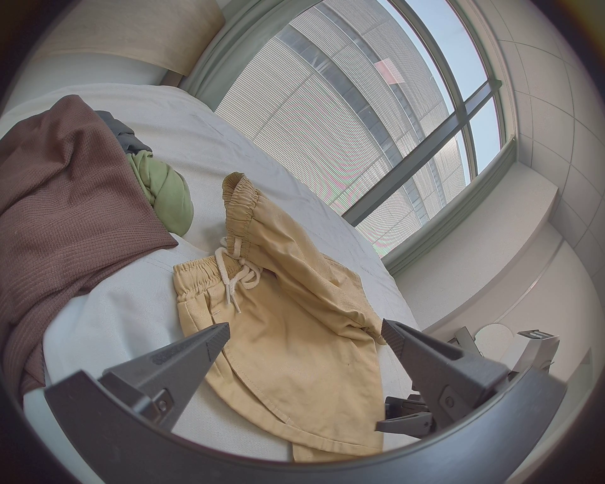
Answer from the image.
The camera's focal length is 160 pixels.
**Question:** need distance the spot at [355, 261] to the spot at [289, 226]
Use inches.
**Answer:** 21.3 inches

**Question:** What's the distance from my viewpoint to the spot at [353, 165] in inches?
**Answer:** 47.9 inches

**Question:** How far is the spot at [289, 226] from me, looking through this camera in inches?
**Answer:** 8.3 inches

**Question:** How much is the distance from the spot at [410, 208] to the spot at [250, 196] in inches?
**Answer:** 70.0 inches

